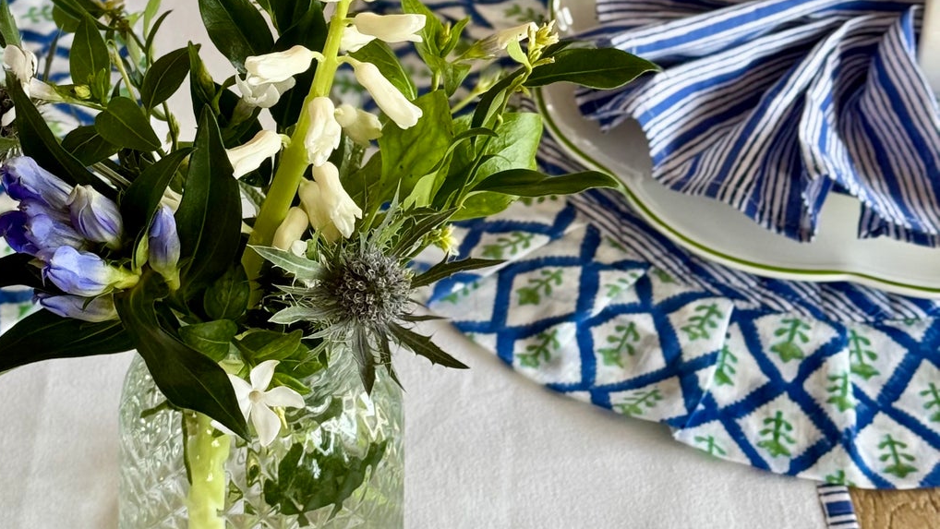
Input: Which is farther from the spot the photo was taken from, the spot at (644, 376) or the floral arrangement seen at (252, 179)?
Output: The spot at (644, 376).
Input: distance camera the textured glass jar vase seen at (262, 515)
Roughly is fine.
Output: 38 in.
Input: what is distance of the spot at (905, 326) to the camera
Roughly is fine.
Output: 43 in.
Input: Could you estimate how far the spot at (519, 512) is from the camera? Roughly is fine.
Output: 41 in.
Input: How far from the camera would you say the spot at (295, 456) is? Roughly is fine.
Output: 38 in.
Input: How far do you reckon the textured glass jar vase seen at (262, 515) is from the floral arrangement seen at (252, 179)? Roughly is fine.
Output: 5 in.
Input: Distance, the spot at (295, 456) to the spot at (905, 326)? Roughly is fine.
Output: 11 in.
